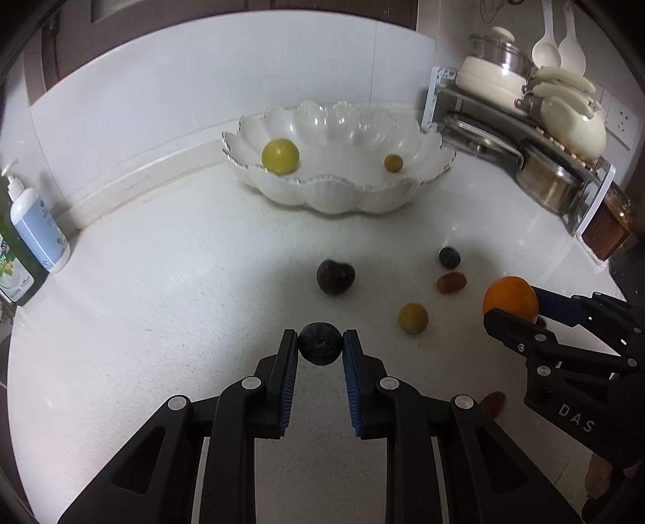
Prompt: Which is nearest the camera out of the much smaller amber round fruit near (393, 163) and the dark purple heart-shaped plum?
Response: the dark purple heart-shaped plum

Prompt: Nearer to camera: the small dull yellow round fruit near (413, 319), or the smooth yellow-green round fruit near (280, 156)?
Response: the small dull yellow round fruit

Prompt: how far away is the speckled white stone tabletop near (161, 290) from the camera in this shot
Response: 19.7 centimetres

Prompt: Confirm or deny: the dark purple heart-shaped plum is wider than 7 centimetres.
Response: no

